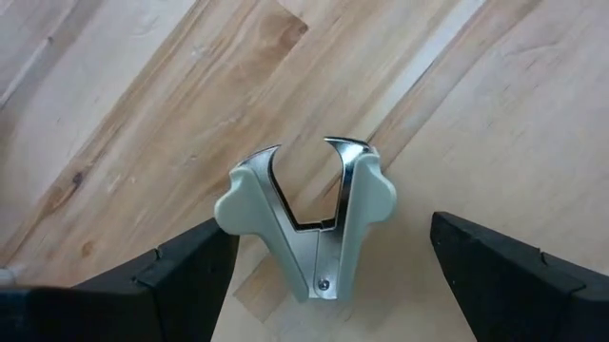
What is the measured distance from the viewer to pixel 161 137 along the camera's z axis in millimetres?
124

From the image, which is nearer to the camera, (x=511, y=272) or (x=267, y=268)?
(x=511, y=272)

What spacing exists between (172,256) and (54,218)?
9.5 cm

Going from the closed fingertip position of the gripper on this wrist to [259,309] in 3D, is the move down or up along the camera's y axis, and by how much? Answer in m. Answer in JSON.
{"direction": "down", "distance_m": 0.034}

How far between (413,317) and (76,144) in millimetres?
151

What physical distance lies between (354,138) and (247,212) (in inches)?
1.93

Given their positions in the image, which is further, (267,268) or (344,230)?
(267,268)

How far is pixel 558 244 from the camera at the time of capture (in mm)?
108

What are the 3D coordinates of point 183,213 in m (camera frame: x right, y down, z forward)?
(-0.049, 0.016, 0.123)

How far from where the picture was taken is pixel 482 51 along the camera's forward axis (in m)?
0.111

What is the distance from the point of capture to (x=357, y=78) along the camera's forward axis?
0.116 metres

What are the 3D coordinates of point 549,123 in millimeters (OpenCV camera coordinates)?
(87, -18, 109)

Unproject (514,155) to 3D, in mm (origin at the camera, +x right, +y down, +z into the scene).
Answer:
(75, -7, 110)

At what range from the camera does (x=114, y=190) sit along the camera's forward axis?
12.6 cm

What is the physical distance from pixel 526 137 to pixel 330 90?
7.3 centimetres

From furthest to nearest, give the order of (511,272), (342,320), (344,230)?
1. (342,320)
2. (344,230)
3. (511,272)

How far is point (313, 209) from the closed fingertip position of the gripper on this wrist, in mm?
12

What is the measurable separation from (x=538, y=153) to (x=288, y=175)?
3.57 inches

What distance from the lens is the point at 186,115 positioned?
0.402ft

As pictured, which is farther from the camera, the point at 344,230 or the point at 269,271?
the point at 269,271

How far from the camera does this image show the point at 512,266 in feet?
0.219

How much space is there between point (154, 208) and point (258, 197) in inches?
2.20

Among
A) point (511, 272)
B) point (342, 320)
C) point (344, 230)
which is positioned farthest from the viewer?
point (342, 320)

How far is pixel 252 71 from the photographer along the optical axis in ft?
0.393

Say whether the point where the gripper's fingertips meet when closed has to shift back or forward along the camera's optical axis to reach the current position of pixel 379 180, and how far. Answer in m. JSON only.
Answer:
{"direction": "back", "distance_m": 0.025}

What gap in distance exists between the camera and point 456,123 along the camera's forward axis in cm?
11.2

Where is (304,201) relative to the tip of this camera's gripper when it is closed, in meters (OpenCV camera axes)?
(-0.011, -0.008, 0.008)
